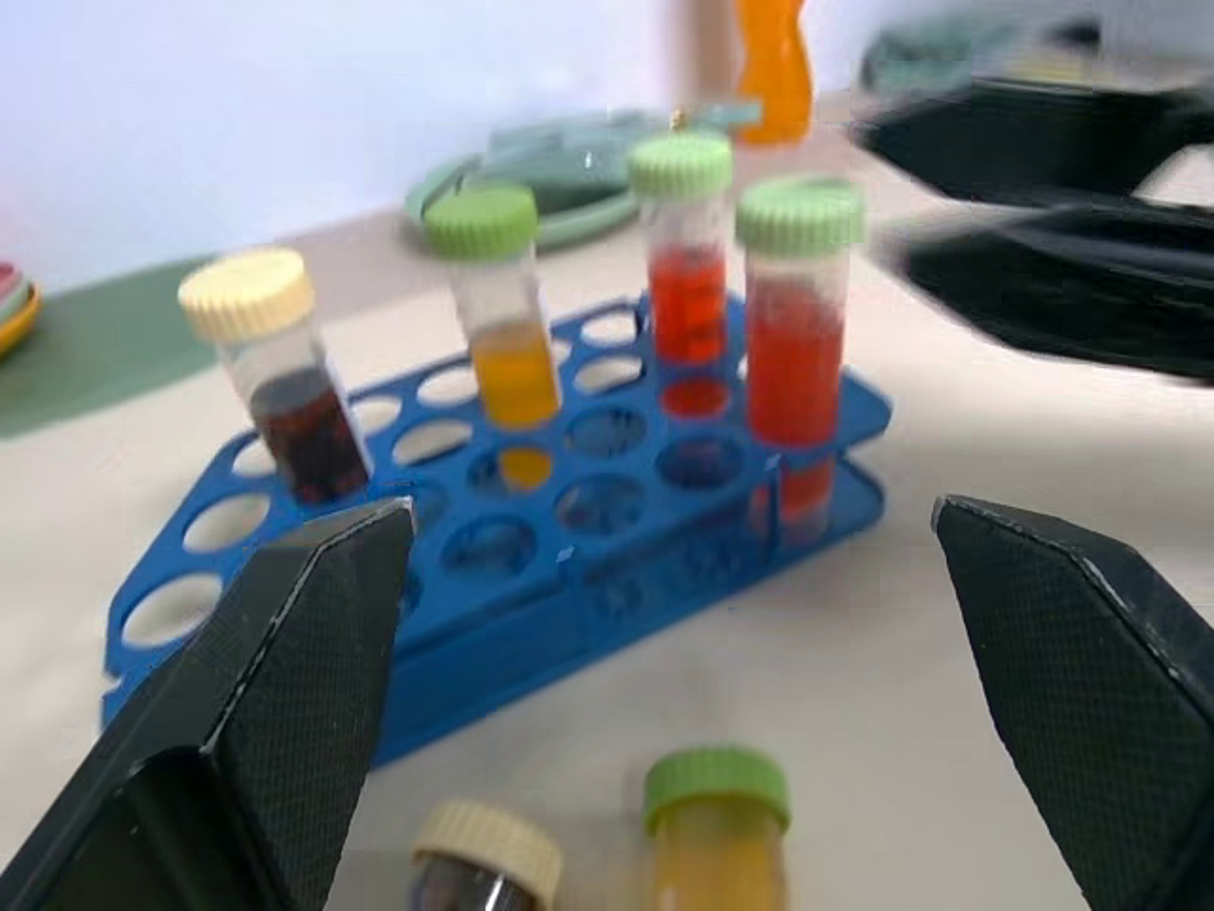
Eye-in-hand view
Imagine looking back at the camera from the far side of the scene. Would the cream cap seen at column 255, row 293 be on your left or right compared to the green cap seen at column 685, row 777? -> right
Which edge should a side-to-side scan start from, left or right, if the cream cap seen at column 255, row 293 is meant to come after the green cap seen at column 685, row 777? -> right
